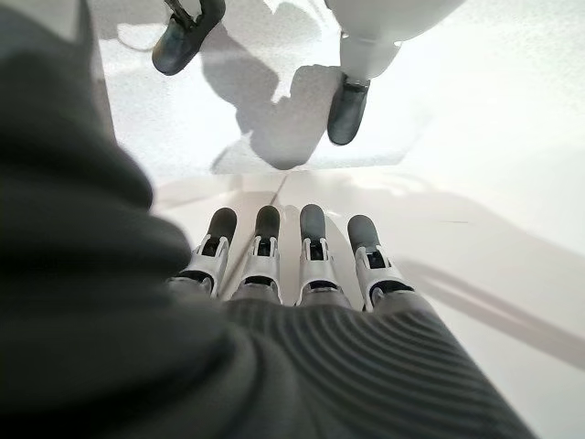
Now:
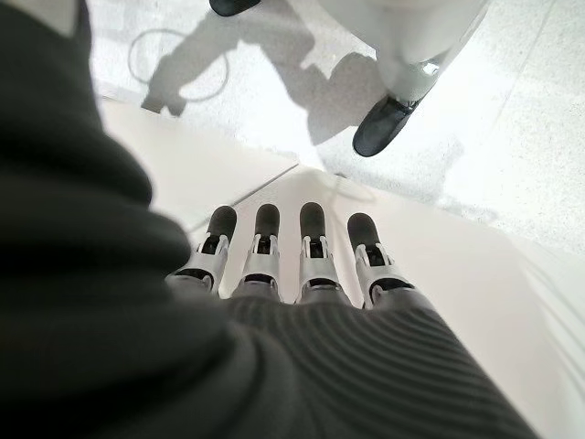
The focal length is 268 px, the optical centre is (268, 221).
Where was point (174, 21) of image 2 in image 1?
[121, 90]
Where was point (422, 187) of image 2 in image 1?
[404, 153]
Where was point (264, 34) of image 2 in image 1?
[210, 72]
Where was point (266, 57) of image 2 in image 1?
[218, 92]
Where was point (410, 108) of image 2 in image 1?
[366, 86]
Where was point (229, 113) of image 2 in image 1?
[203, 154]
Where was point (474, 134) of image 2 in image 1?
[428, 90]
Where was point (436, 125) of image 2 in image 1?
[392, 95]
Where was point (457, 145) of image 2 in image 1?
[418, 105]
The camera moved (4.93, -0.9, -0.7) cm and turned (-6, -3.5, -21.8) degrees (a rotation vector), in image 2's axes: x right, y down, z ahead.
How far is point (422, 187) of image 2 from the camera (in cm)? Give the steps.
Match in image 1: (404, 153)
Lens distortion: small
Without the rotation = (404, 153) rotated by (6, 3.5, 21.8) degrees = (450, 183)
Parallax in x = 450 - 422 = 28 px
Pixels from centre = 450 - 268 = 182 px
Depth = (focal length × move right - pixels from centre × move ahead) / parallax = (268 × 4.93 - 182 × (-0.7)) / 28 = (1321.24 - (-127.4)) / 28 = 1448.64 / 28 = 51.7 cm
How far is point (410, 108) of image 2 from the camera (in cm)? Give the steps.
Match in image 1: (366, 86)
Lens distortion: small
Without the rotation = (366, 86) rotated by (6, 3.5, 21.8) degrees = (443, 99)
Parallax in x = 443 - 410 = 33 px
Pixels from centre = 443 - 268 = 175 px
Depth = (focal length × move right - pixels from centre × move ahead) / parallax = (268 × 4.93 - 175 × (-0.7)) / 33 = (1321.24 - (-122.5)) / 33 = 1443.74 / 33 = 43.7 cm
